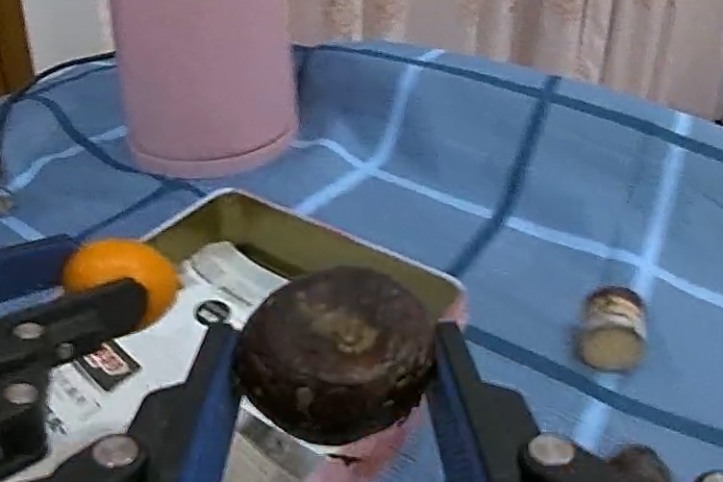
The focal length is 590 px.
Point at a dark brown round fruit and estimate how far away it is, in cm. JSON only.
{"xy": [333, 356], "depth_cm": 10.5}
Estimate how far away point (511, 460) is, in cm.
7.6
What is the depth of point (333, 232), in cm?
28.5
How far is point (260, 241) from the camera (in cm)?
32.8
